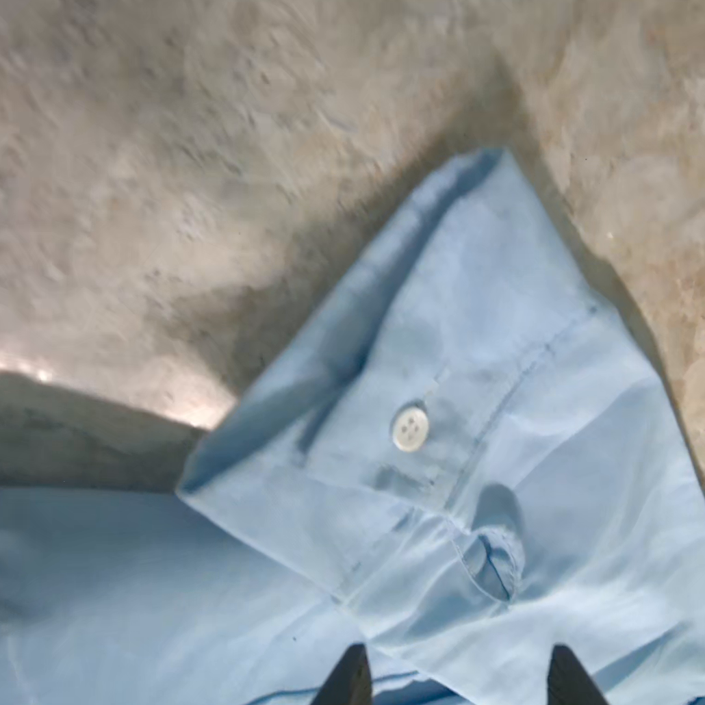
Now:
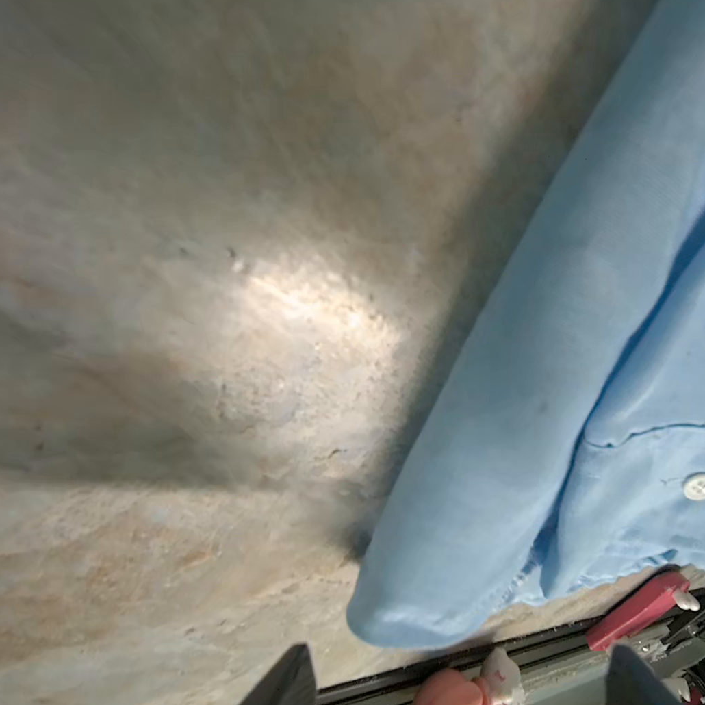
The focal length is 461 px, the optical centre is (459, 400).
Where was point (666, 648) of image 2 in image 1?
out of view
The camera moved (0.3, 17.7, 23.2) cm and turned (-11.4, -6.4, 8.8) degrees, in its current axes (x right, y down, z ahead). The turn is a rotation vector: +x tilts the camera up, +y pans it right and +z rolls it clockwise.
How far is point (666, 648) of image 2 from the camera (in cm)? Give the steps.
Match in image 1: out of view, so can't triangulate
Depth ≈ 43.5 cm
